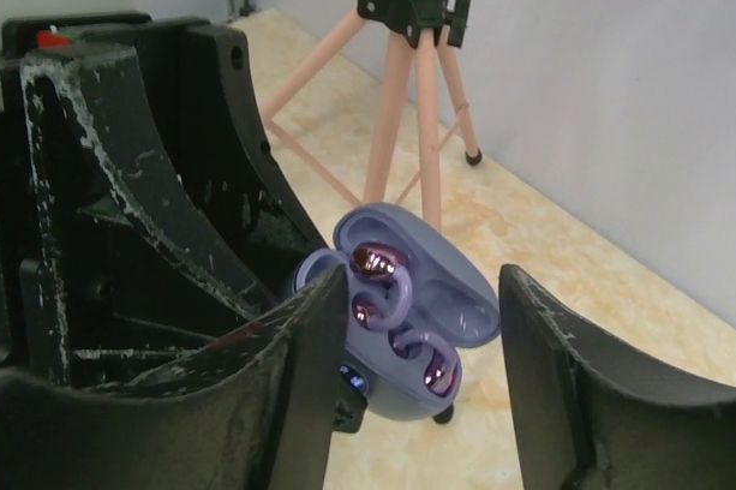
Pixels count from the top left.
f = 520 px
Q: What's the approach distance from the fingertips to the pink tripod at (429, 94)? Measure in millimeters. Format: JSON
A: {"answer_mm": 187}
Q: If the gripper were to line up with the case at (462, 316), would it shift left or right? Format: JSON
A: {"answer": "right"}
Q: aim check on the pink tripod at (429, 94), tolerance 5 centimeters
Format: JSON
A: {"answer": false}
